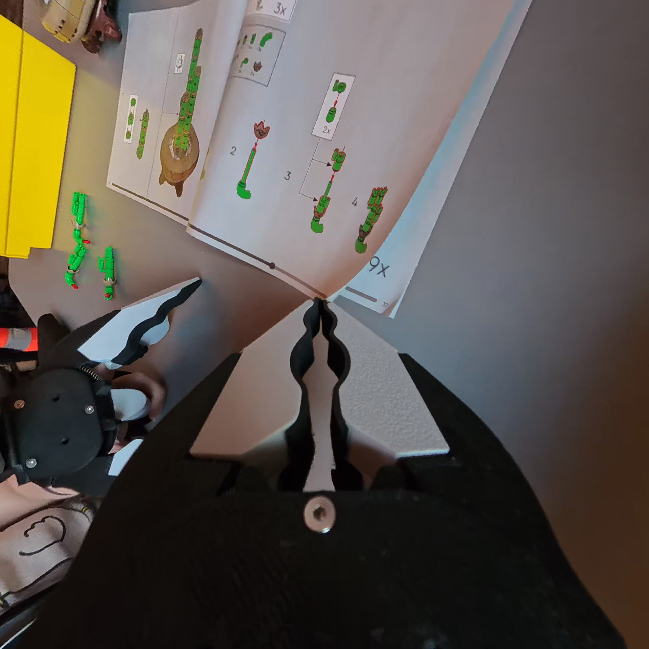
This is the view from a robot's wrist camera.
The range from the camera to the yellow box near <31, 147> is 36.8 cm.
The z-distance from the camera to the open instruction booklet near <281, 158> is 19.4 cm.
In the real scene, the open instruction booklet near <281, 158> and the yellow box near <31, 147> are separated by 42.1 cm, point to point.
The surface at <19, 314> lies at a distance from the surface at <74, 533> of about 359.1 cm.
The depth at the surface at <503, 465> is 6.2 cm.
From the lens, the surface at <74, 533> is about 34.6 cm away.
The distance from the camera to the surface at <585, 338> is 11.7 cm.
